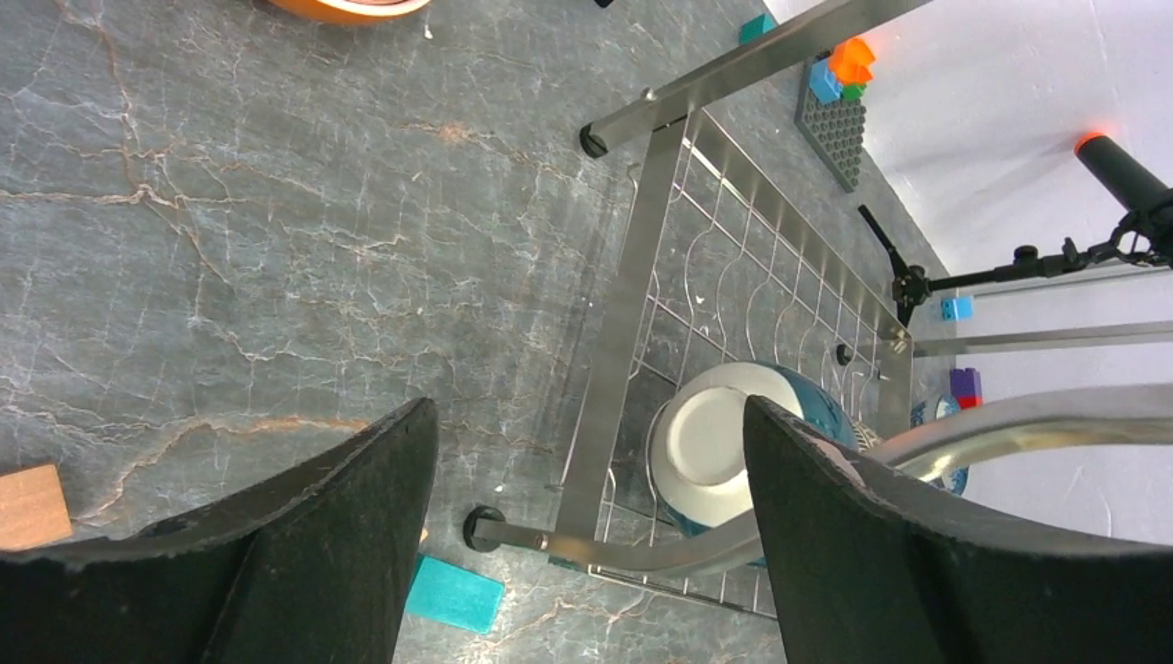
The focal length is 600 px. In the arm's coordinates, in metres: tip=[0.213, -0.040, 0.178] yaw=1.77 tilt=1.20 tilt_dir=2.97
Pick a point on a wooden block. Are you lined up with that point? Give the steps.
Wooden block: pixel (35, 515)
Spot straight below the gripper: (335, 422)
Gap right in the picture ≈ -0.098 m
Gap up in the picture ≈ -0.030 m
Picture right, in the arm's axes = (cos(yaw), sin(yaw)) = (cos(1.77), sin(1.77)) = (-0.198, 0.980)
Picture up, in the arm's axes = (-sin(yaw), cos(yaw)) = (-0.980, -0.198)
Move = gap right × picture right + gap up × picture up = -0.098 × (-0.198, 0.980) + (-0.030) × (-0.980, -0.198) = (0.049, -0.090) m
Goal = tip + move = (0.213, -0.040) + (0.049, -0.090) = (0.262, -0.130) m
Distance to move = √(0.049² + (-0.090)²) = 0.102 m
Lined up (within 0.02 m)? 0.102 ≥ 0.02, so no
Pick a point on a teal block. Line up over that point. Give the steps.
Teal block: pixel (454, 598)
Spot straight below the gripper: (335, 422)
Gap right in the picture ≈ 0.051 m
Gap up in the picture ≈ -0.082 m
Picture right, in the arm's axes = (cos(yaw), sin(yaw)) = (cos(1.77), sin(1.77)) = (-0.198, 0.980)
Picture up, in the arm's axes = (-sin(yaw), cos(yaw)) = (-0.980, -0.198)
Move = gap right × picture right + gap up × picture up = 0.051 × (-0.198, 0.980) + (-0.082) × (-0.980, -0.198) = (0.070, 0.066) m
Goal = tip + move = (0.213, -0.040) + (0.070, 0.066) = (0.283, 0.026) m
Distance to move = √(0.070² + 0.066²) = 0.096 m
Already lined up (within 0.02 m)? 0.096 ≥ 0.02, so no
